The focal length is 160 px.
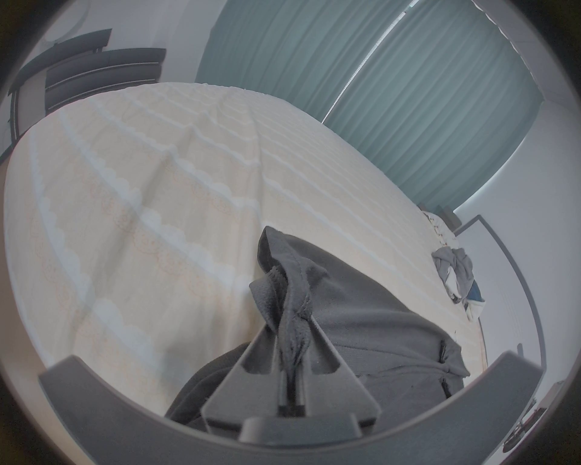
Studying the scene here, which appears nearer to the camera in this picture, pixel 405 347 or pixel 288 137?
pixel 405 347

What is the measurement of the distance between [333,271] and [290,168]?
200mm

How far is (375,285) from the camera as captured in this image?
0.178 metres

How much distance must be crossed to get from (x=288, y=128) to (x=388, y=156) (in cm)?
128.6

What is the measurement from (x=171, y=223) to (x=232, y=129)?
9.46 inches

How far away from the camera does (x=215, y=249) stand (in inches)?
4.78

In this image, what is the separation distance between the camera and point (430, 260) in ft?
1.492

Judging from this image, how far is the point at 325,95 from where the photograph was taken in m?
1.095

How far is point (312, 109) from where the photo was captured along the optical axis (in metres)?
1.207

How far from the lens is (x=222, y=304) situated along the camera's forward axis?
0.101m

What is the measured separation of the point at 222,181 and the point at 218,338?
0.154 m

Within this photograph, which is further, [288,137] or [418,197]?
[418,197]

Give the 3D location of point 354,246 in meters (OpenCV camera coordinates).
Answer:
(0.100, 0.021, 0.232)

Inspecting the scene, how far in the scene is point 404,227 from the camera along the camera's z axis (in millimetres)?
463

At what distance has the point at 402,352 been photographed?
13.3 centimetres

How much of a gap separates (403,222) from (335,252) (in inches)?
18.55

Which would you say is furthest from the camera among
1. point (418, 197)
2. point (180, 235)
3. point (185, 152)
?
point (418, 197)

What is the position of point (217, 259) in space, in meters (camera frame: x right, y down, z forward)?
(-0.058, 0.021, 0.118)

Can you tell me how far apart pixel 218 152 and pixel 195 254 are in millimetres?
156

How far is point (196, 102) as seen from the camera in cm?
26.6

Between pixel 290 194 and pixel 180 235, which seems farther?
pixel 290 194

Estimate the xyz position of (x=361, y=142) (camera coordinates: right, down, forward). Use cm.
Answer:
(66.4, -84.1, 126.0)

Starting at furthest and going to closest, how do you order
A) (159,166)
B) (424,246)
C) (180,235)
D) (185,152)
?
(424,246), (185,152), (159,166), (180,235)
